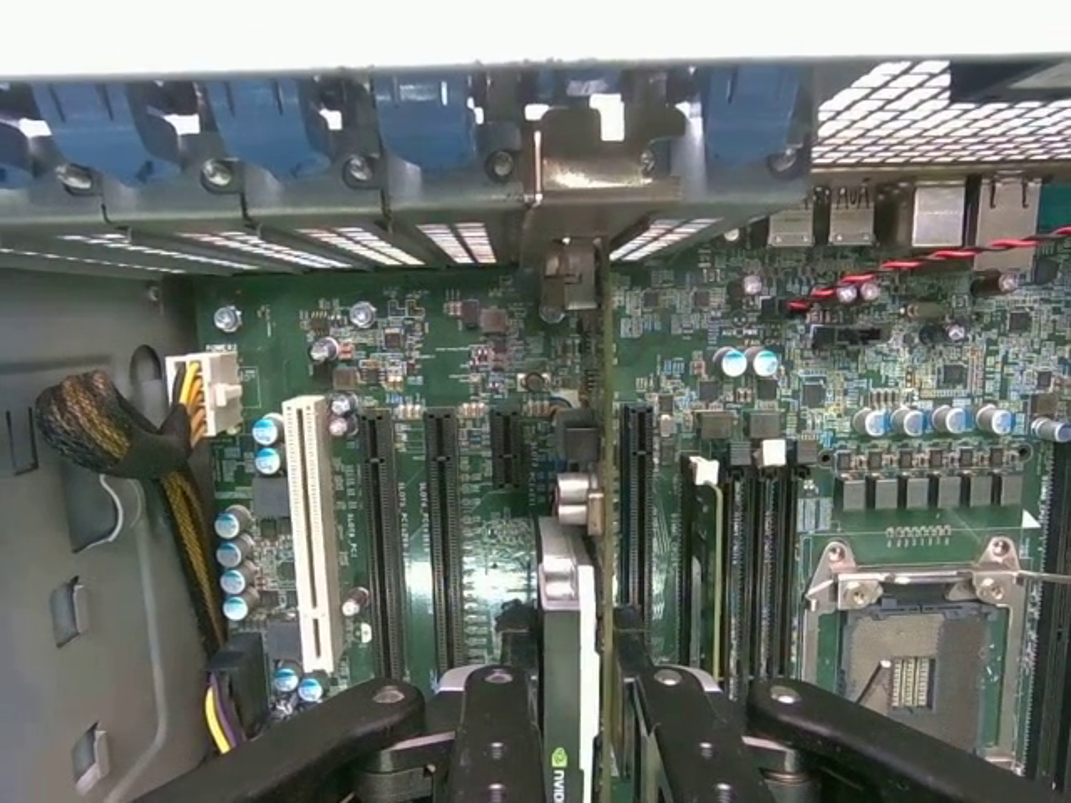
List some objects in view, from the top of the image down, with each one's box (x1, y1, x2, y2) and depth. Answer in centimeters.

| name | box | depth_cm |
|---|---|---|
| blue plastic latch | [698, 65, 800, 166] | 8.3 |
| blue plastic latch | [373, 74, 477, 172] | 8.3 |
| blue plastic latch | [204, 79, 331, 181] | 8.2 |
| blue plastic latch | [33, 84, 179, 186] | 8.2 |
| green motherboard | [197, 243, 1071, 766] | 21.6 |
| white power connector | [166, 351, 243, 437] | 19.3 |
| black yellow cable bundle | [35, 365, 226, 656] | 14.1 |
| white PCI slot | [283, 395, 343, 673] | 19.8 |
| black PCIe slot | [617, 405, 654, 627] | 20.8 |
| black PCIe slot | [423, 408, 464, 674] | 21.1 |
| black PCIe slot | [489, 408, 524, 490] | 20.8 |
| black PCIe slot | [358, 410, 405, 678] | 20.9 |
| blue silver capacitor | [251, 413, 284, 447] | 20.3 |
| blue silver capacitor | [254, 447, 283, 475] | 20.5 |
| blue silver capacitor | [214, 505, 253, 540] | 21.0 |
| blue silver capacitor | [223, 589, 259, 622] | 21.2 |
| blue silver capacitor | [271, 661, 301, 694] | 21.6 |
| blue silver capacitor | [296, 671, 330, 704] | 21.6 |

